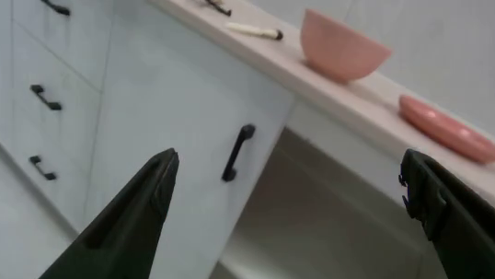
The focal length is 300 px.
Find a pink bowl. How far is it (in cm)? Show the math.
Location: (345, 55)
Edges: (301, 33), (374, 69)
Apparent size = √((374 - 301)² + (69 - 33)²) = 81 px
Real size ≈ 11.7 cm
Depth = focal length · real size / apparent size = 300 · 11.7 / 81 = 43.3 cm
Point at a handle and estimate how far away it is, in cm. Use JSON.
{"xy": [247, 130], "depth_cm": 41.9}
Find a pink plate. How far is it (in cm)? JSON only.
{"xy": [442, 128], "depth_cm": 37.4}
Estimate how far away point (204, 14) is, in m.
0.441
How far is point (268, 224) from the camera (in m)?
0.668
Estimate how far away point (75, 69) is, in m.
0.668
